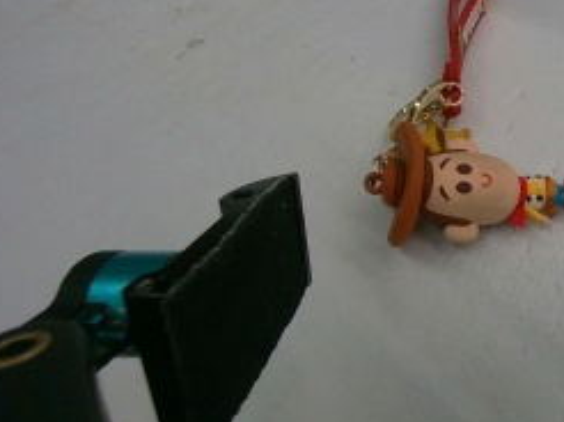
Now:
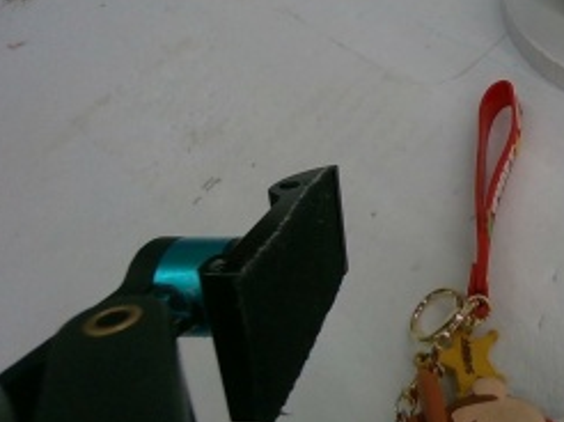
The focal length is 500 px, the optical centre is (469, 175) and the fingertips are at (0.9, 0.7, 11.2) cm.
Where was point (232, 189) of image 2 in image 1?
[216, 46]
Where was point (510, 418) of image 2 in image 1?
[482, 159]
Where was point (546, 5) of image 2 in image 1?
out of view
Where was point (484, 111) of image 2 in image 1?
out of view
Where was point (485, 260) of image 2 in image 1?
[458, 65]
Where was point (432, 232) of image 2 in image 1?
[407, 69]
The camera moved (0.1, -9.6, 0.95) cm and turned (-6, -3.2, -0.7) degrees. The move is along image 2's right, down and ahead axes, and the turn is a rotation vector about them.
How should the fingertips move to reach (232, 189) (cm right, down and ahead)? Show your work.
In image 1: (216, 46)
Lens distortion: small
Corrected for the turn = (216, 46) rotated by (6, 3.2, 0.7) degrees = (244, -10)
Disparity in y = -10 − 189 = -199 px
Pixels from centre = -10 − 175 = -185 px
Depth = (focal length × move down − pixels from centre × move ahead) / disparity = (500 × (-9.6) − (-185) × 0.95) / (-199) = (-4800 − (-175.75)) / (-199) = -4624.25 / (-199) = 23.2 cm
Right of the camera = (x − centre x) × depth / focal length = (232 − 469) × 23.2 / 500 = -11.0 cm
Down from the camera = (y − centre y) × depth / focal length = (189 − 175) × 23.2 / 500 = 0.6 cm
Offset = (right, down, depth) − fingertips = (-11.0, 0.6, 23.2) − (0.9, 0.7, 11.2) = (-11.9, -0.1, 12.0) cm
Would the fingertips close on that exact spot? no
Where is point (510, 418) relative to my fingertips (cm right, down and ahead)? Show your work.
In image 1: (482, 159)
Lens distortion: small
Corrected for the turn = (482, 159) rotated by (6, 3.2, 0.7) degrees = (511, 106)
Disparity in y = 106 − 418 = -312 px
Pixels from centre = 106 − 175 = -69 px
Depth = (focal length × move down − pixels from centre × move ahead) / disparity = (500 × (-9.6) − (-69) × 0.95) / (-312) = (-4800 − (-65.55)) / (-312) = -4734.45 / (-312) = 15.2 cm
Right of the camera = (x − centre x) × depth / focal length = (510 − 469) × 15.2 / 500 = 1.2 cm
Down from the camera = (y − centre y) × depth / focal length = (418 − 175) × 15.2 / 500 = 7.4 cm
Offset = (right, down, depth) − fingertips = (1.2, 7.4, 15.2) − (0.9, 0.7, 11.2) = (0.3, 6.7, 4.0) cm
Would the fingertips close on that exact spot? no
